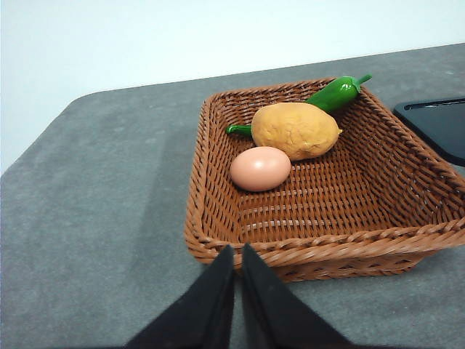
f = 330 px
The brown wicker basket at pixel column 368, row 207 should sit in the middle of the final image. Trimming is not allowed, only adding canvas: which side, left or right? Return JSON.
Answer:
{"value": "right"}
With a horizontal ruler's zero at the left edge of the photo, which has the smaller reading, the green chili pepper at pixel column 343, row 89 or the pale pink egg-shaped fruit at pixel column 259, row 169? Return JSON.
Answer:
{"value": "the pale pink egg-shaped fruit"}
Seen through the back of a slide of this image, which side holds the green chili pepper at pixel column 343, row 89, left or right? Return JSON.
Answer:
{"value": "left"}
